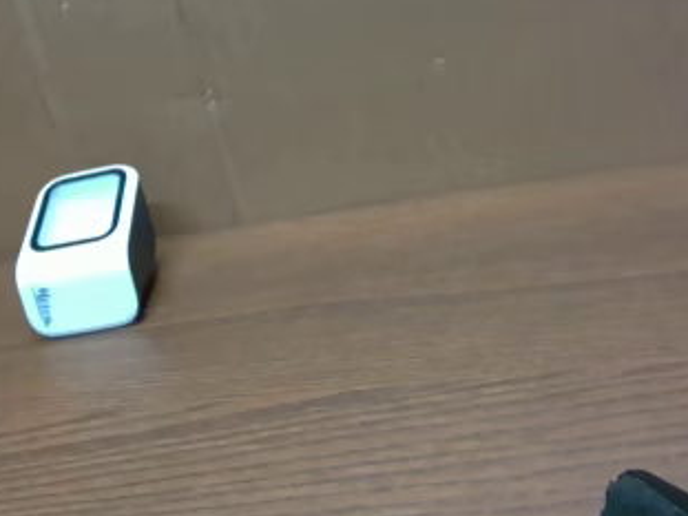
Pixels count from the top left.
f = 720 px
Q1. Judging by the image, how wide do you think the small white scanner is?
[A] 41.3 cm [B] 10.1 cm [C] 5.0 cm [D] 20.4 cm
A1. B

